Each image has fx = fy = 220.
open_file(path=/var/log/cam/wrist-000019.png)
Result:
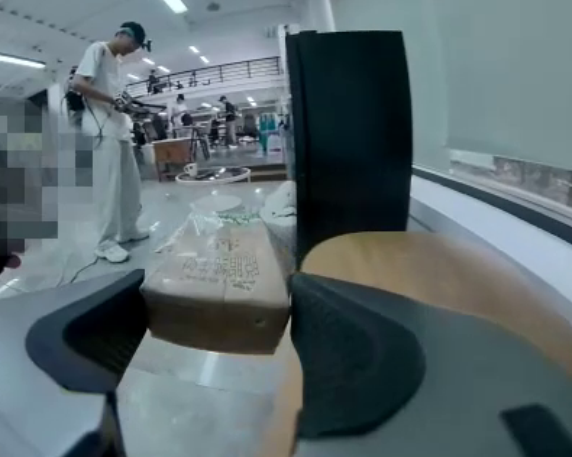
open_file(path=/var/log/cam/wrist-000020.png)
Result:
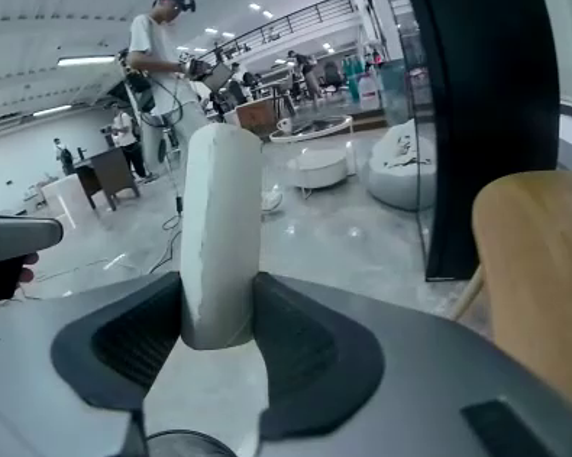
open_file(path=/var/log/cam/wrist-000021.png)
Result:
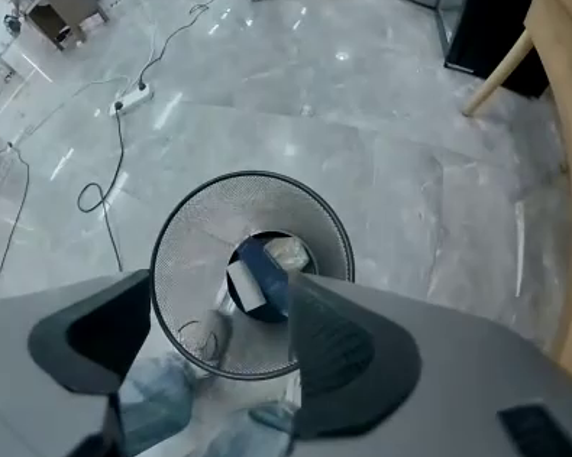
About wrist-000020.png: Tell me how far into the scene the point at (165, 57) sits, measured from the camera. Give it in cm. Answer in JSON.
{"estimate_cm": 85.0}
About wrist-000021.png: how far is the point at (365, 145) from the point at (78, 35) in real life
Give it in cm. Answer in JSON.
{"estimate_cm": 290.9}
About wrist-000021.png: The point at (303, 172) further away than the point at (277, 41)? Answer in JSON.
{"estimate": false}
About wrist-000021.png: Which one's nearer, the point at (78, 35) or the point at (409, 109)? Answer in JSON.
{"estimate": "point at (409, 109)"}
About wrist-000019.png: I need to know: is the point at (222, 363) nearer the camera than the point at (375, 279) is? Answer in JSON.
{"estimate": false}
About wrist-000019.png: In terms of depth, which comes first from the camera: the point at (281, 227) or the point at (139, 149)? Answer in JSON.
{"estimate": "point at (281, 227)"}
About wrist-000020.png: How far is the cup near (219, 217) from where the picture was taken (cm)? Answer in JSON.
{"estimate_cm": 9.5}
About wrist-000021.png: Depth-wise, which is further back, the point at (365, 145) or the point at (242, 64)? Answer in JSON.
{"estimate": "point at (242, 64)"}
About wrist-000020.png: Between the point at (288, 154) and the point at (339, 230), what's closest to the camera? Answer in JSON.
{"estimate": "point at (339, 230)"}
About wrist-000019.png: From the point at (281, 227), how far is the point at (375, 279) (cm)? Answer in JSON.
{"estimate_cm": 89.0}
